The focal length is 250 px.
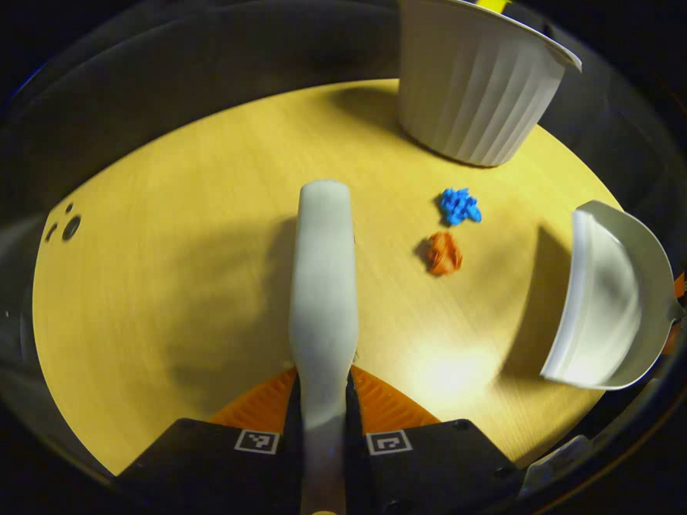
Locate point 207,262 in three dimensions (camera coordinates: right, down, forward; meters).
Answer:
(-0.122, 0.005, 0.200)

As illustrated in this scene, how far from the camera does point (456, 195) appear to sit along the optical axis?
0.230 metres

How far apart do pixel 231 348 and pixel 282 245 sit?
11.0cm

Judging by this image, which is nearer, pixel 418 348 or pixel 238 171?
pixel 418 348

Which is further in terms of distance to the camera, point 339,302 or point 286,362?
point 286,362

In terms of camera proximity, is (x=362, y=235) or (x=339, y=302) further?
(x=362, y=235)

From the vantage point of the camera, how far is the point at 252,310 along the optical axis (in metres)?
0.185

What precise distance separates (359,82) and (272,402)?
0.562 m

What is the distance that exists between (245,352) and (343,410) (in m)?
0.103

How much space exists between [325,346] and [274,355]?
0.255ft

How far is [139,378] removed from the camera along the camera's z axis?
14.4 centimetres

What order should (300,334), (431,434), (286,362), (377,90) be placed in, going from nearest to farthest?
(431,434) < (300,334) < (286,362) < (377,90)

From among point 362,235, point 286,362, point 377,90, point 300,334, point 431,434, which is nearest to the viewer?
point 431,434

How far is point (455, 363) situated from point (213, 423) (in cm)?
18.0

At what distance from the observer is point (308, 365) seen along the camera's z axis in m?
0.112

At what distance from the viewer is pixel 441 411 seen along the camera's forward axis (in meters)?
0.153

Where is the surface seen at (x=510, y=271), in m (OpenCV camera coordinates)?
(0.171, 0.016, 0.212)

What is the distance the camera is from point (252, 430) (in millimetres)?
72

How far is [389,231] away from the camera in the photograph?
225 millimetres

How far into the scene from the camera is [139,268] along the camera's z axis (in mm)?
193

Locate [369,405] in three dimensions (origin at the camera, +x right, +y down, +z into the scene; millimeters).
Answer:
(15, 80, 99)

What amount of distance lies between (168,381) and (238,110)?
0.443 m

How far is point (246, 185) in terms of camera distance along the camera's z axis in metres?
0.243
